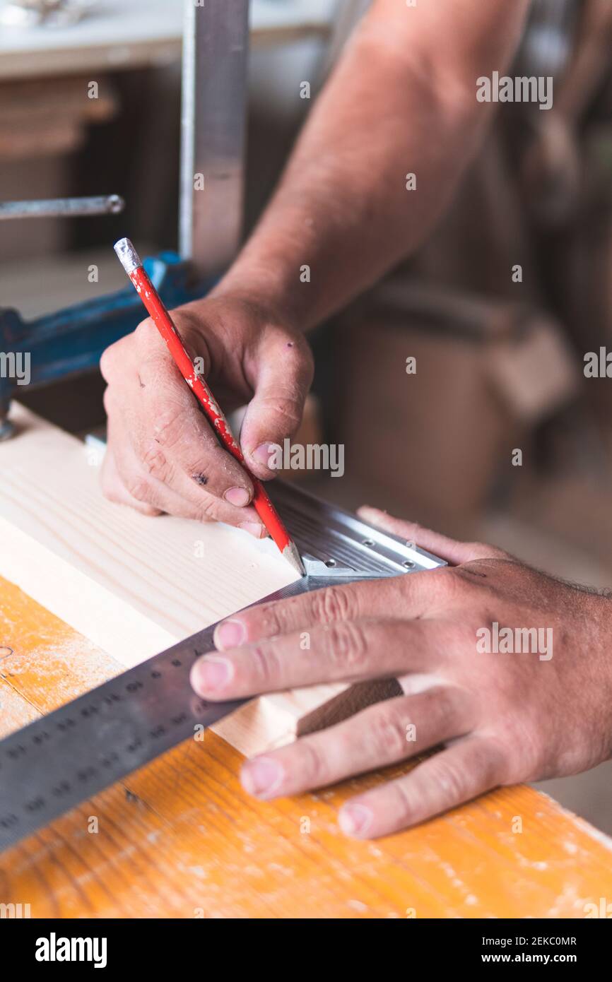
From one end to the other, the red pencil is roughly 155 millimeters.
